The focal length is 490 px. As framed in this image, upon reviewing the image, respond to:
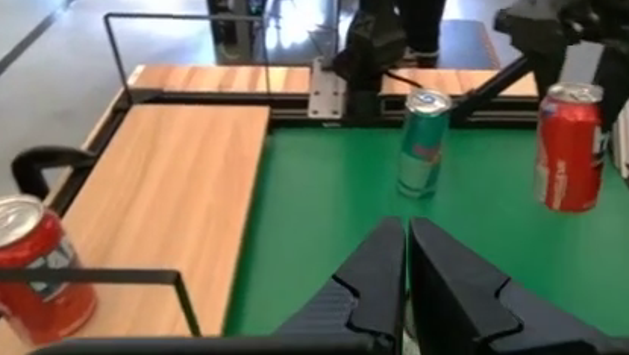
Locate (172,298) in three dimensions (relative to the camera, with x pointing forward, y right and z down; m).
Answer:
(0.483, -0.133, 0.113)

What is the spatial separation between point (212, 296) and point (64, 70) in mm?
2623

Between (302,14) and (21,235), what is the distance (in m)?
2.884

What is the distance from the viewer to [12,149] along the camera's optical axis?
85.20 inches

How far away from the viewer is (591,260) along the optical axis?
561 millimetres

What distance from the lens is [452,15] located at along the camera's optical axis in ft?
10.703

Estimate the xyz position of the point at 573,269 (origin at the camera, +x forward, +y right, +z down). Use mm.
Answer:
(551, 303, 107)

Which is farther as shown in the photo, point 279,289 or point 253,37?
point 253,37

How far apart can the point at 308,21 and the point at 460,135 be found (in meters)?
2.415

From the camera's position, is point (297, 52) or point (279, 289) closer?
point (279, 289)

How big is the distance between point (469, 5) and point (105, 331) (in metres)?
3.545

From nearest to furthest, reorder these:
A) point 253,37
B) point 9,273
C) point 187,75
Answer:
point 9,273, point 187,75, point 253,37

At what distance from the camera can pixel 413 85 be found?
0.820 meters

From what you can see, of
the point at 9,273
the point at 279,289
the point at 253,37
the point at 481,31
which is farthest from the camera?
the point at 481,31

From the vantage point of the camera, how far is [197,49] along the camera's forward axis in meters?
2.893

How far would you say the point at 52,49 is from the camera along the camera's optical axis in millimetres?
2890

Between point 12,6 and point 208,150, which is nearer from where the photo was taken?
point 208,150

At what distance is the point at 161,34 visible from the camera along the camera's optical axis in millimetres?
3038

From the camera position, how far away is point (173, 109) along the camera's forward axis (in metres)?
0.728

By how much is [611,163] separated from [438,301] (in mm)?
744

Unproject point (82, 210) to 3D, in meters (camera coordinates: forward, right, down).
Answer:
(0.575, -0.257, 0.035)

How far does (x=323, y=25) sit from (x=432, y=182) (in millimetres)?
2506

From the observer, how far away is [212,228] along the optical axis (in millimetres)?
551
